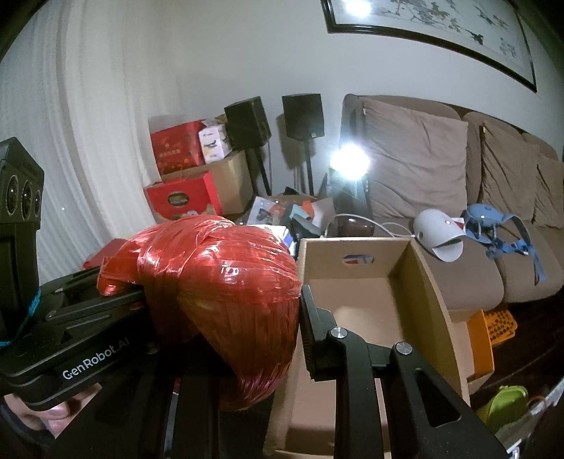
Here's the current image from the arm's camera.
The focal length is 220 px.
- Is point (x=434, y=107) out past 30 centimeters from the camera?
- yes
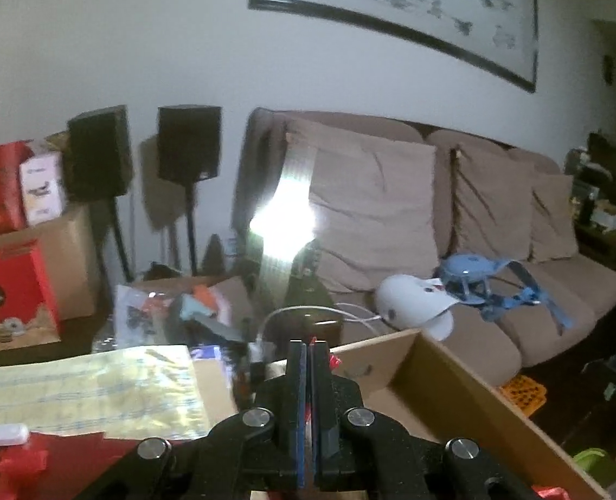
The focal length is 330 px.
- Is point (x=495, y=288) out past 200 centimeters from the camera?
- no
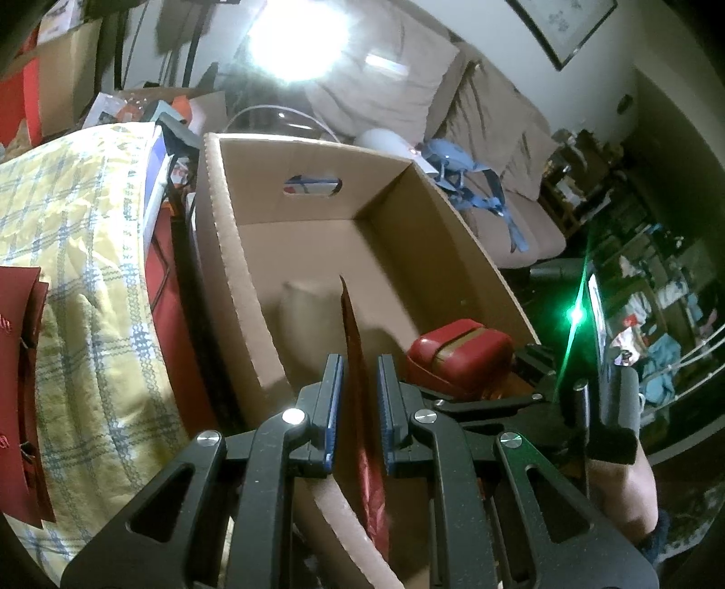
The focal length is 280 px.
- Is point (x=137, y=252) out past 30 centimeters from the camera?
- no
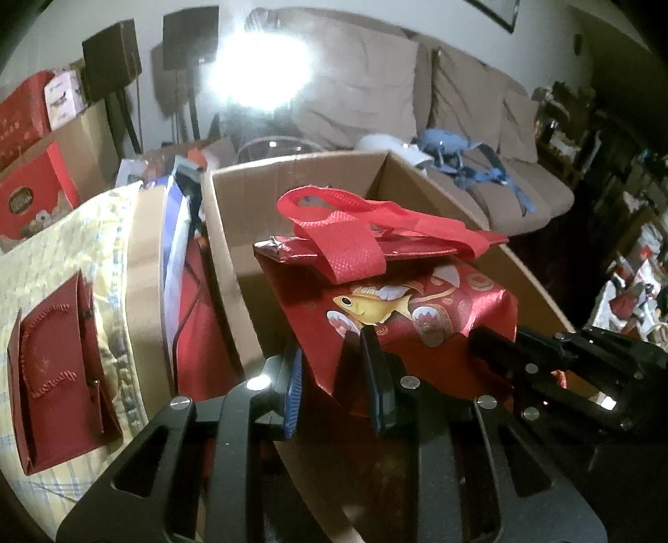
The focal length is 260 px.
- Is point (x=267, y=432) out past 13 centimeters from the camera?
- no
